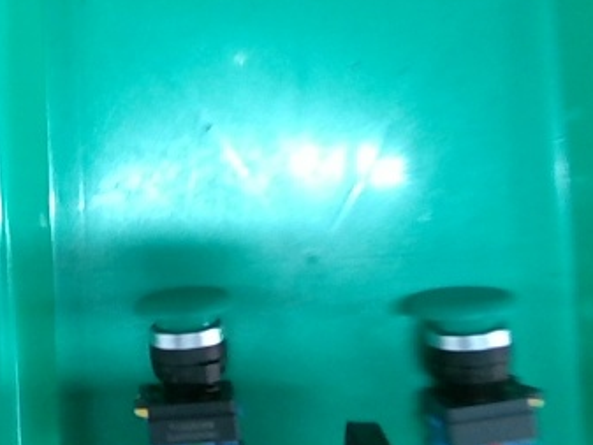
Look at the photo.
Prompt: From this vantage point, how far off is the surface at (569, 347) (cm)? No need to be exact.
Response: The surface at (569, 347) sits about 30 centimetres away.

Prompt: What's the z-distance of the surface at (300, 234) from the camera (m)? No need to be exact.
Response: Around 0.28 metres.

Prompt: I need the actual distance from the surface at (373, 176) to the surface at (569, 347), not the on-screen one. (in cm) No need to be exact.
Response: roughly 11 centimetres

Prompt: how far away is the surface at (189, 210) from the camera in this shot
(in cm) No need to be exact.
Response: The depth is 28 centimetres.

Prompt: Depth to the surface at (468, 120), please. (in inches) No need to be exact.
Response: The surface at (468, 120) sits about 12 inches away.

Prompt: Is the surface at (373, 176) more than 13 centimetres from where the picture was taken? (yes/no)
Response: Yes.

